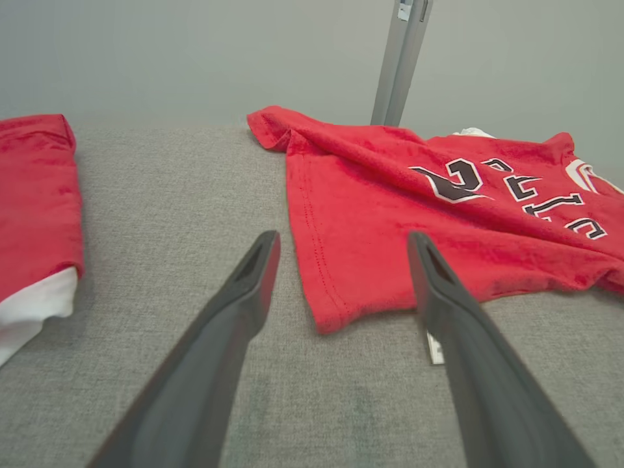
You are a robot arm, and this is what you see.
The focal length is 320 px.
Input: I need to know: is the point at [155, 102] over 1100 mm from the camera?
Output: No.
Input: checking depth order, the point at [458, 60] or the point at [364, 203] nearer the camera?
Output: The point at [364, 203].
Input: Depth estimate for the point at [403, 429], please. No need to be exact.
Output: 144 mm.
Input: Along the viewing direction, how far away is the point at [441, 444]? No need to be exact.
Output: 141 mm.
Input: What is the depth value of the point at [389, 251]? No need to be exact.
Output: 216 mm.
